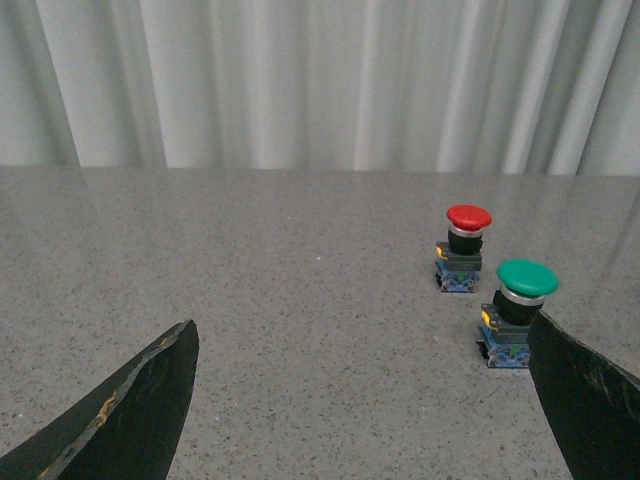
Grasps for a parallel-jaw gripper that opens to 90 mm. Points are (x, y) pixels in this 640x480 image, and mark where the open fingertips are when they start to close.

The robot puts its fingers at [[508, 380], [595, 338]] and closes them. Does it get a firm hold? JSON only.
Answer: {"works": false, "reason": "misses"}

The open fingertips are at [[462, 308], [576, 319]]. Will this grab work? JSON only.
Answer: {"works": true}

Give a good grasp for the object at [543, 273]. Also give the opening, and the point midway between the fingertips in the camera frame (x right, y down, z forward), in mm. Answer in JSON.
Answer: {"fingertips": [[473, 295], [563, 323]], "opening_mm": 60, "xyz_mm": [140, 45, 281]}

